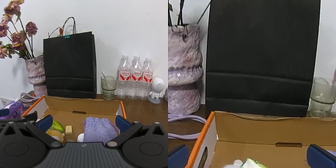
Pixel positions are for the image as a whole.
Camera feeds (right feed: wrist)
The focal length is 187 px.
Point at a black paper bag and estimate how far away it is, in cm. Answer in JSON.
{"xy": [262, 50], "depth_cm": 41.2}
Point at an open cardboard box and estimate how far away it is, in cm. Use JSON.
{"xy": [284, 130], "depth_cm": 37.9}
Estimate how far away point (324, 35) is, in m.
0.49
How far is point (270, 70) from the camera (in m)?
0.43
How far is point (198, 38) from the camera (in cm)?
44.2
